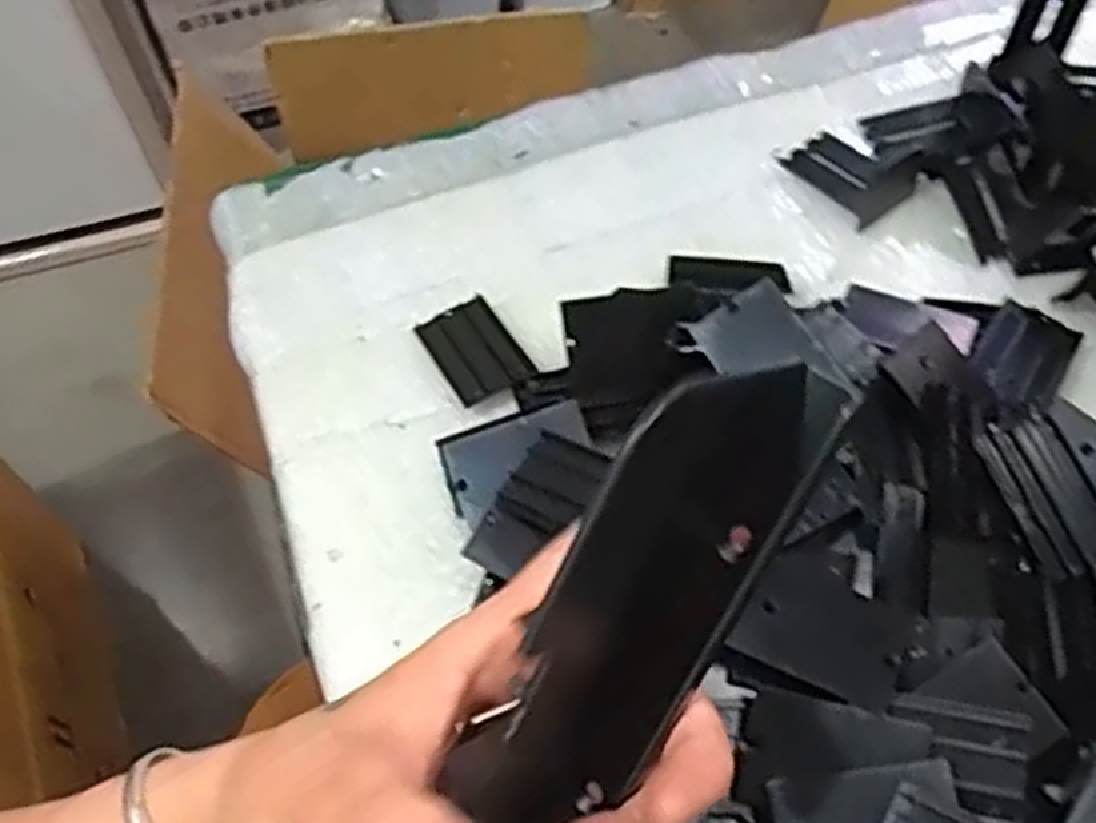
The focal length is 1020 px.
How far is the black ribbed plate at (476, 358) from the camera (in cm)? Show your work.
Edge pixels: (446, 309), (503, 393)
True span ≈ 4.5 cm
Apparent span = √((503 − 446)² + (393 − 309)²) = 102 px
Distance from the camera = focal length × true span ÷ apparent span = 1020 × 4.5 ÷ 102 = 45.0 cm
